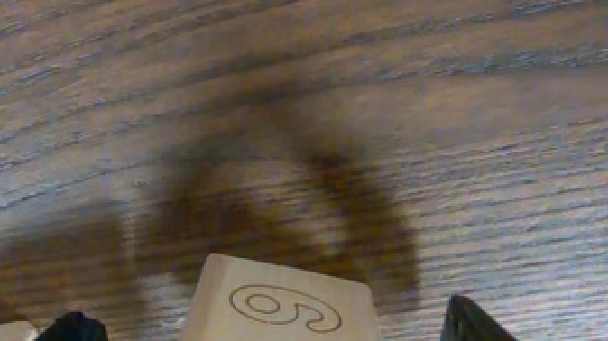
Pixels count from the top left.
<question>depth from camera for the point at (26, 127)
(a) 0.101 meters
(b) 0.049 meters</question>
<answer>a</answer>
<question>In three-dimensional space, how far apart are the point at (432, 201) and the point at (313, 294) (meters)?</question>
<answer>0.027 meters</answer>
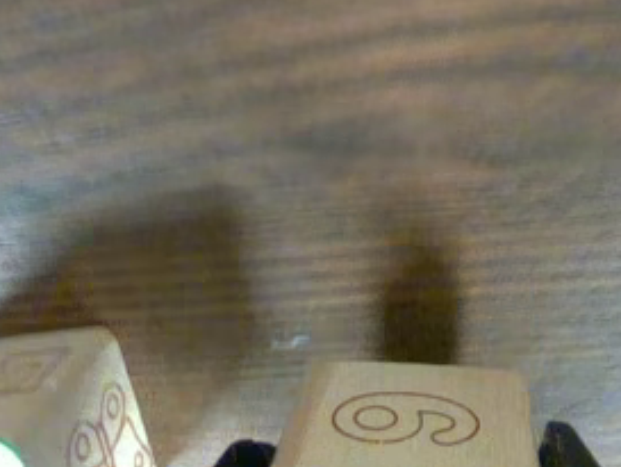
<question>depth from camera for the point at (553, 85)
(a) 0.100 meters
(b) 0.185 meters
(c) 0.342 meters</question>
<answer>a</answer>
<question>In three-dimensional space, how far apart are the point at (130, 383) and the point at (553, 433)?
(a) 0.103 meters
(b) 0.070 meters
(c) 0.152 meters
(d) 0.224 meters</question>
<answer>b</answer>
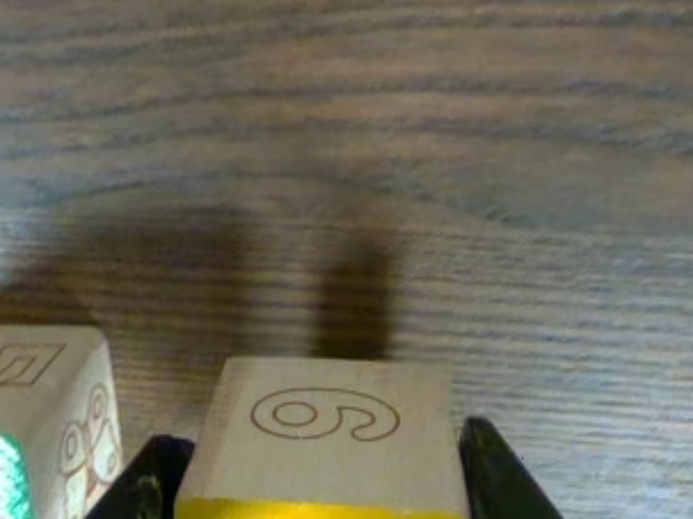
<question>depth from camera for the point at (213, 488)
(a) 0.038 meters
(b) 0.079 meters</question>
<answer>b</answer>
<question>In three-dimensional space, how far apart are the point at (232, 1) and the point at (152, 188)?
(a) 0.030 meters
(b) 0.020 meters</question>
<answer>a</answer>
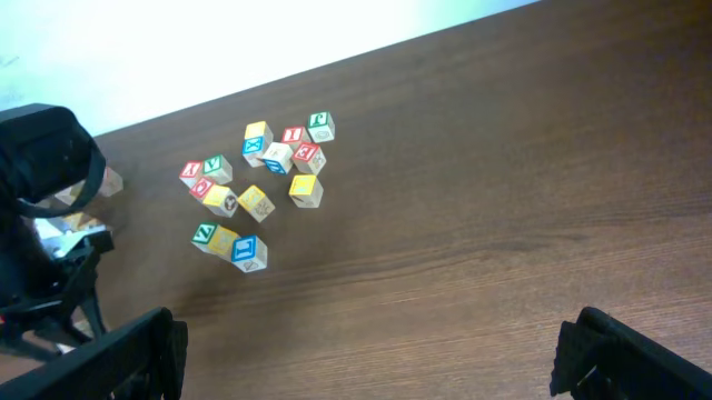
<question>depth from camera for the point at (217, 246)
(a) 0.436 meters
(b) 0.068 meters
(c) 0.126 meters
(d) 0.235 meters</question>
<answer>a</answer>
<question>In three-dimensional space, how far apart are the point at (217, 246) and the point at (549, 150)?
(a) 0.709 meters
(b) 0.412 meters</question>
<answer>b</answer>
